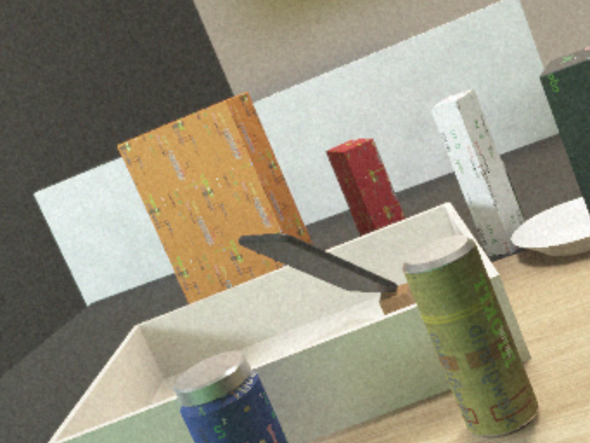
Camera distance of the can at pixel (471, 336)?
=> It's 534 millimetres away.
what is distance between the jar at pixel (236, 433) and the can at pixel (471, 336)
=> I'd say 180 millimetres.
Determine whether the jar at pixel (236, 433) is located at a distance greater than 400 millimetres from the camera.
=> yes
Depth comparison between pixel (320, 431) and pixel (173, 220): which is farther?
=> Pixel (173, 220) is farther.
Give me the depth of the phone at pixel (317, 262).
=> Somewhere near 783 millimetres.
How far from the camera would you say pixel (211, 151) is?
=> Estimated at 1021 millimetres.
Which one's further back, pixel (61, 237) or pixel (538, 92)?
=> It would be pixel (61, 237).
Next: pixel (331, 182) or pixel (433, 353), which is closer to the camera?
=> Pixel (433, 353), by the look of it.
